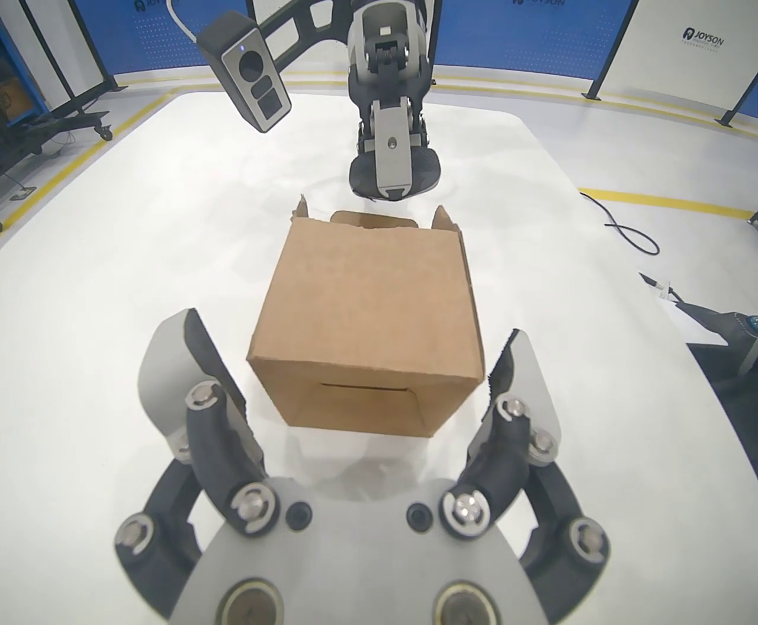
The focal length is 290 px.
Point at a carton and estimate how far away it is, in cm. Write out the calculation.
Location: (368, 319)
Edges: (260, 311), (479, 326)
Apparent size = sqrt((479 - 260)**2 + (326 - 311)**2) = 220 px
Real size ~ 8.0 cm
Distance = focal length * real size / apparent size = 290 * 8.0 / 220 = 10.5 cm
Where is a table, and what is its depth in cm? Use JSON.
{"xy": [148, 237], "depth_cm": 24.7}
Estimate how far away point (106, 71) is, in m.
2.347
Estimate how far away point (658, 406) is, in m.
0.170
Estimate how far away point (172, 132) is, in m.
0.375
